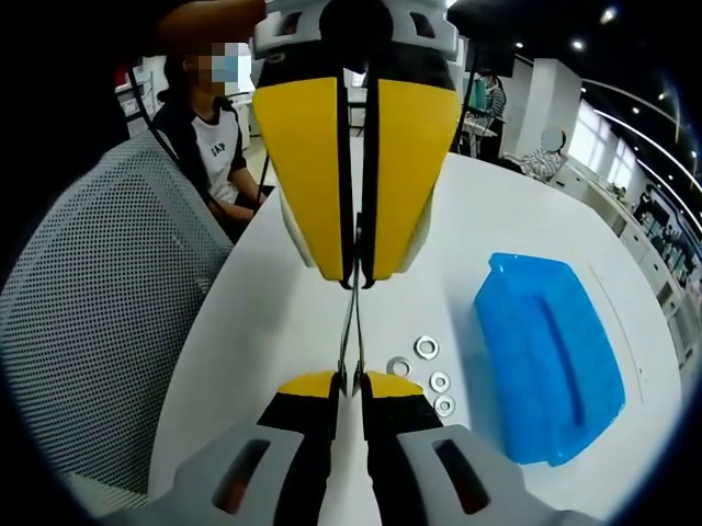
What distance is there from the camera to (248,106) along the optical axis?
103.73 inches

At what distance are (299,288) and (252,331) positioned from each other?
0.055 m

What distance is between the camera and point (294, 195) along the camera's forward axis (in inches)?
1.80

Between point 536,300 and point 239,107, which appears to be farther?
point 239,107

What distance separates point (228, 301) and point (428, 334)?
16.6cm

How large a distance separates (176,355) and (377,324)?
0.612 ft

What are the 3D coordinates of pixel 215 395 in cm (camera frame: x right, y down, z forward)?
(-9.3, 8.6, 11.9)

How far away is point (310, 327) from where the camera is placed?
0.168 metres

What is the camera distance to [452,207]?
32.3cm

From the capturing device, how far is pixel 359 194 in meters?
0.321

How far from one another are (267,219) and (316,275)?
11.2 centimetres

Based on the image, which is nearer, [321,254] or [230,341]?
[321,254]

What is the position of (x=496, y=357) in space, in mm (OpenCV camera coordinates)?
(110, 70, 144)

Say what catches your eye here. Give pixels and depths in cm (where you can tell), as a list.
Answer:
- grey mesh chair [100,285]
- seated person [210,132]: 49.6 cm
- container [548,351]

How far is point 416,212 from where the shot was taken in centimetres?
4.7

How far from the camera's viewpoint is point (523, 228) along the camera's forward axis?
31.3 centimetres

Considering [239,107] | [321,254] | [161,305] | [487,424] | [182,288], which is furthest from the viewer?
[239,107]

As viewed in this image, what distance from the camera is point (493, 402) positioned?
12.6cm
